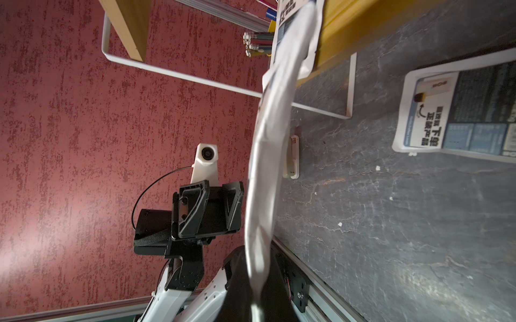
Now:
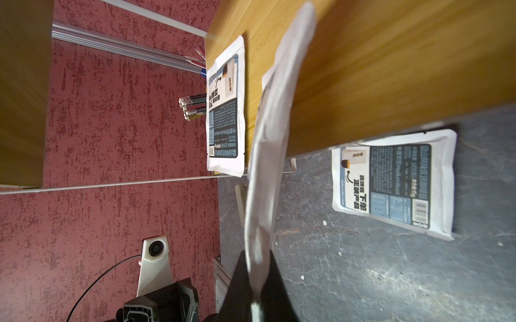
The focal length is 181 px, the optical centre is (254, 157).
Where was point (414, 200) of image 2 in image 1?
[512, 125]
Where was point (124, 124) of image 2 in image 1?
[186, 73]
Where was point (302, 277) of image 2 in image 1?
[340, 224]
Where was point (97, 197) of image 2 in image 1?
[160, 132]
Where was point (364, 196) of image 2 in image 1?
[437, 130]
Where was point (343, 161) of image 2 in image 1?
[416, 95]
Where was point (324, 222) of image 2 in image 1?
[377, 167]
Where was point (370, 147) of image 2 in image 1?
[459, 73]
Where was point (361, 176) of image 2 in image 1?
[439, 108]
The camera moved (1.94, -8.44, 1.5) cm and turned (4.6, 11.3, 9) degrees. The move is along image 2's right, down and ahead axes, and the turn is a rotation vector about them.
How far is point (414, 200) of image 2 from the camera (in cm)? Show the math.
In image 1: (512, 125)
Lens distortion: small
Corrected for the turn = (512, 125) rotated by (-4.6, -11.3, -9) degrees = (419, 116)
Parallax in y = 116 - 200 = -84 px
Pixels from centre = 116 - 157 = -41 px
Depth = (focal length * move down - pixels from centre * move ahead) / parallax = (181 * (-8.44) - (-41) * 1.5) / (-84) = (-1527.64 - (-61.5)) / (-84) = -1466.14 / (-84) = 17.5 cm
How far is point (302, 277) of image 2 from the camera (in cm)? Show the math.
In image 1: (340, 224)
Lens distortion: small, but non-square pixels can throw off triangulation
Depth: about 32.8 cm
